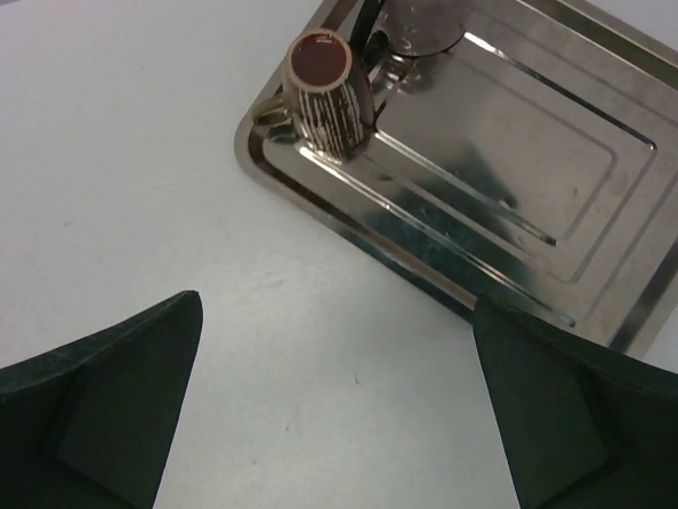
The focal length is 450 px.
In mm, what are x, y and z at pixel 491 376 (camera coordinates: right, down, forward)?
(45, 36, 132)

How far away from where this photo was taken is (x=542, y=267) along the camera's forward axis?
13.21 inches

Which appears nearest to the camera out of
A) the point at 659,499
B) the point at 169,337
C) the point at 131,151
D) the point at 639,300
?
the point at 659,499

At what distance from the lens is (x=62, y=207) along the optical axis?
37.2 cm

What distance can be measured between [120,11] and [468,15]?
29.1cm

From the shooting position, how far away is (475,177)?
34.5 centimetres

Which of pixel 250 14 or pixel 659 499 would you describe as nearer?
pixel 659 499

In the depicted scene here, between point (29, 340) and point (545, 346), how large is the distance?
404mm

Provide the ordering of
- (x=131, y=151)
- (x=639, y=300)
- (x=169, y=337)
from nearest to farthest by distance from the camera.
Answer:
(x=169, y=337) → (x=639, y=300) → (x=131, y=151)

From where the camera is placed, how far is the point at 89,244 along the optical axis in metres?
0.37

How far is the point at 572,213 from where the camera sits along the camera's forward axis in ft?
1.10

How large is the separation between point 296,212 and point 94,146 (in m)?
0.18

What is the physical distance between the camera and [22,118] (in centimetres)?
38.0

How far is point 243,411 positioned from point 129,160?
22.3 centimetres

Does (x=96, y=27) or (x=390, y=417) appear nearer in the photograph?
(x=390, y=417)

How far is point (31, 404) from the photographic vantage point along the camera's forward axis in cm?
6.9

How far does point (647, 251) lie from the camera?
0.33 meters

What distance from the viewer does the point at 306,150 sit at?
35.7cm

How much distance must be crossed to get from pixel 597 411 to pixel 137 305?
35.1 centimetres

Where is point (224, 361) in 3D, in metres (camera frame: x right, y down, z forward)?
(-0.089, 0.083, 0.353)

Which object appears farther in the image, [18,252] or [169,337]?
[18,252]

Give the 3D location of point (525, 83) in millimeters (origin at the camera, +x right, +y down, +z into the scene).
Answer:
(147, -135, 348)

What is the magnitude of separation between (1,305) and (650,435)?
0.45m
